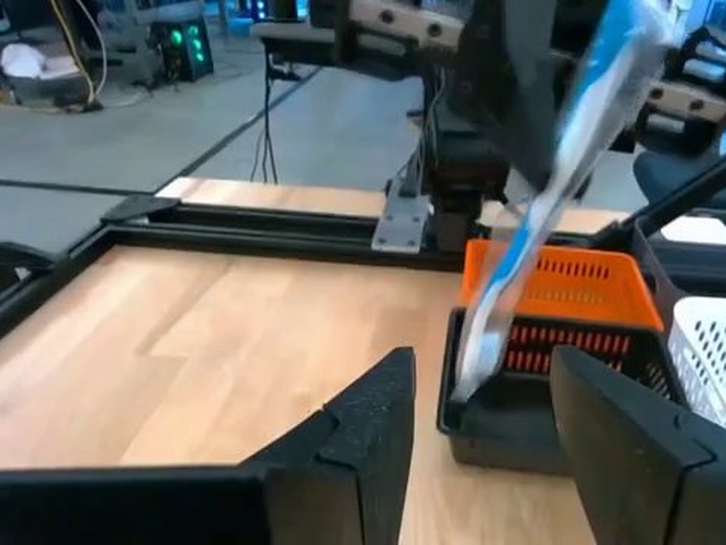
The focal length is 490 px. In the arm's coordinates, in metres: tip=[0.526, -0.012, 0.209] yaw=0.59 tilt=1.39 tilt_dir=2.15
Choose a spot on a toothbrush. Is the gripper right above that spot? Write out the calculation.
Toothbrush: pixel (552, 212)
Where the gripper would land: below the picture
Gap right in the picture ≈ 0.028 m
Gap up in the picture ≈ 0.065 m
Picture right, in the arm's axes = (cos(yaw), sin(yaw)) = (cos(0.59), sin(0.59)) = (0.831, 0.556)
Picture up, in the arm's axes = (-sin(yaw), cos(yaw)) = (-0.556, 0.831)
Move = gap right * picture right + gap up * picture up = 0.028 * (0.831, 0.556) + 0.065 * (-0.556, 0.831) = (-0.013, 0.070) m
New position = tip + move = (0.526, -0.012) + (-0.013, 0.070) = (0.513, 0.058) m
Length of the move = sqrt((-0.013)^2 + 0.070^2) = 0.071 m
Lined up (within 0.02 m)? 0.071 >= 0.02, so no
